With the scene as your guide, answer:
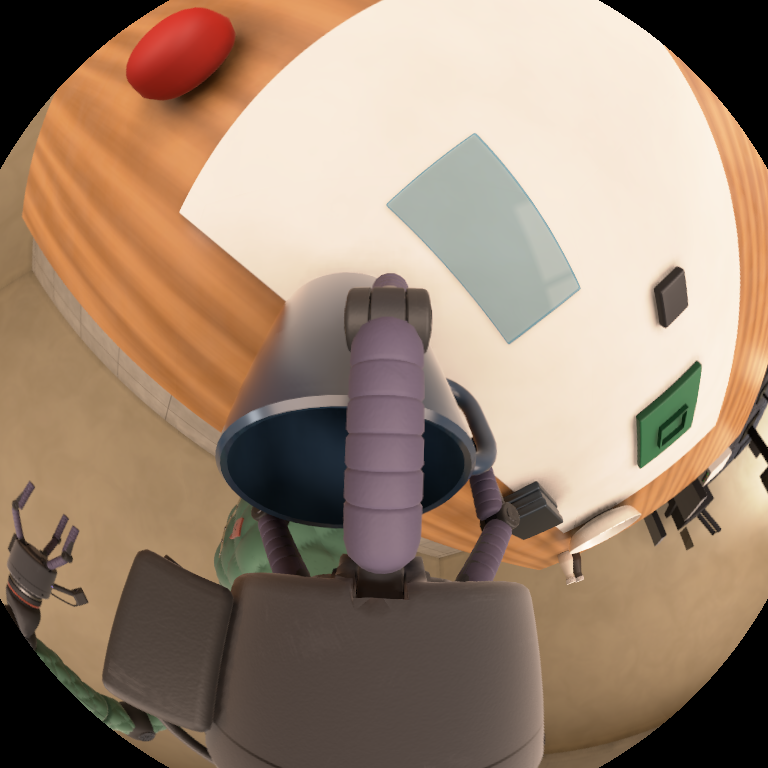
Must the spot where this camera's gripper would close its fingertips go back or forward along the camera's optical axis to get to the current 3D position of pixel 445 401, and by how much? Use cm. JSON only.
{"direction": "back", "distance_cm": 6.1}

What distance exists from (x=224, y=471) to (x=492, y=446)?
0.117m

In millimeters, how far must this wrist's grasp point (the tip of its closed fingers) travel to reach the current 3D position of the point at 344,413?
42

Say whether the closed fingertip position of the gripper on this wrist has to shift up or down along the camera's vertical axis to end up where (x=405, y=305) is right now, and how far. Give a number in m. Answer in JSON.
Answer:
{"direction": "up", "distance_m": 0.024}

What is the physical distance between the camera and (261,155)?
0.384 ft

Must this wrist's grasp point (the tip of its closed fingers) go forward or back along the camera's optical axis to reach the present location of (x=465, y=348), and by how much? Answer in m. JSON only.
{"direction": "forward", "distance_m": 0.070}

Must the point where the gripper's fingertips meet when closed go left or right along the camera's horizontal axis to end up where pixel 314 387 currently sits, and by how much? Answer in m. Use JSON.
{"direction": "left", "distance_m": 0.018}

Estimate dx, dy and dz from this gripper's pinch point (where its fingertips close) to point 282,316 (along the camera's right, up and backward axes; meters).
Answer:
(-0.045, 0.038, 0.030)

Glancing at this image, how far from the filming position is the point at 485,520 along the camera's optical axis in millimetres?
111

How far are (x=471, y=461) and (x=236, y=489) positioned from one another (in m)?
0.084

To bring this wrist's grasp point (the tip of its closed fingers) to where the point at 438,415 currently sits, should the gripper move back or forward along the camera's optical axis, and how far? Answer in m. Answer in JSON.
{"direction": "back", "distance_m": 0.069}

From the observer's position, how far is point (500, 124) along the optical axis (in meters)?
0.099

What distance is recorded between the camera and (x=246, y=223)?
5.78 inches

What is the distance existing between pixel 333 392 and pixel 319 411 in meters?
0.107

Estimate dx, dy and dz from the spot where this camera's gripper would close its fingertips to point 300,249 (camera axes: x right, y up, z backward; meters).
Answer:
(-0.060, 0.103, -0.028)

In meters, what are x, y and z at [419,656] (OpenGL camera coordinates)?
(0.005, -0.039, -0.023)

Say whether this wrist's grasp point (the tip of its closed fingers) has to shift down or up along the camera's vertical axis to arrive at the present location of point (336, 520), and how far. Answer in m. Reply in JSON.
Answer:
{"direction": "down", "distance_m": 0.055}

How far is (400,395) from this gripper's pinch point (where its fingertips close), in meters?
0.091

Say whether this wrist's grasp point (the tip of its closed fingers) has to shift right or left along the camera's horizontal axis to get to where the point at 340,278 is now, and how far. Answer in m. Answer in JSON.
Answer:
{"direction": "left", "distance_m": 0.023}

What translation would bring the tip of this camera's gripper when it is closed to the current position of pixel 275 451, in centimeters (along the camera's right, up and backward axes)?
(-5.4, -2.2, 1.6)
